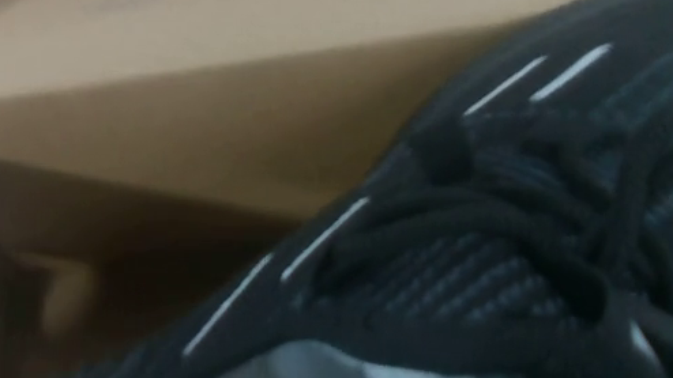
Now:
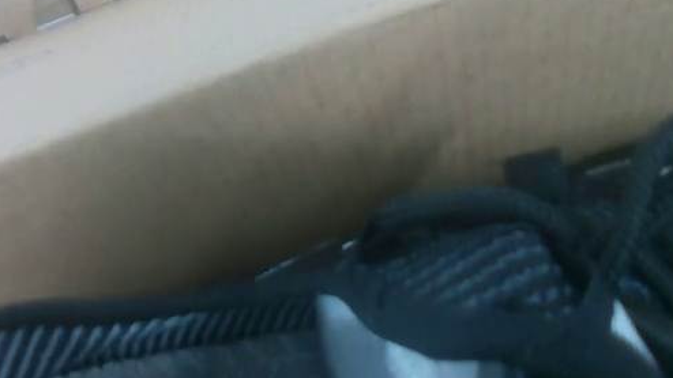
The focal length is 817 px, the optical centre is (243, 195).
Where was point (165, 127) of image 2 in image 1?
[252, 80]
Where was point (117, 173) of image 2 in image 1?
[211, 103]
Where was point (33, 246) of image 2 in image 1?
[136, 141]
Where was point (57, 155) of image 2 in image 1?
[177, 83]
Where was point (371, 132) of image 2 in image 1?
[386, 113]
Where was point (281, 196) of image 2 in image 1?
[313, 144]
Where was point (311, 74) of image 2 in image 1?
[358, 66]
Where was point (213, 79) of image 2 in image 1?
[293, 56]
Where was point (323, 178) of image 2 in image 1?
[345, 138]
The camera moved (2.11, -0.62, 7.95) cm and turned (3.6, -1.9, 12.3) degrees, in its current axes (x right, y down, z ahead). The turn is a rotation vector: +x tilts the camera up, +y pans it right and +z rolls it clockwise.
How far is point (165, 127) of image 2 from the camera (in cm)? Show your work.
Match in image 1: (252, 80)
Lens distortion: small
Without the rotation = (252, 80) rotated by (-3.6, 1.9, -12.3) degrees = (260, 129)
Disparity in x = 260 − 165 = 95 px
Pixels from centre = 260 − 243 = 17 px
Depth = (focal length × move right − pixels from centre × move ahead) / disparity = (817 × 2.11 − 17 × 7.95) / 95 = (1723.87 − 135.15) / 95 = 1588.72 / 95 = 16.7 cm
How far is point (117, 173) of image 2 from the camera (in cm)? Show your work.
Match in image 1: (211, 103)
Lens distortion: small
Without the rotation = (211, 103) rotated by (-3.6, 1.9, -12.3) degrees = (225, 160)
Disparity in x = 225 − 117 = 108 px
Pixels from centre = 225 − 243 = -18 px
Depth = (focal length × move right − pixels from centre × move ahead) / disparity = (817 × 2.11 − (-18) × 7.95) / 108 = (1723.87 − (-143.1)) / 108 = 1866.97 / 108 = 17.3 cm
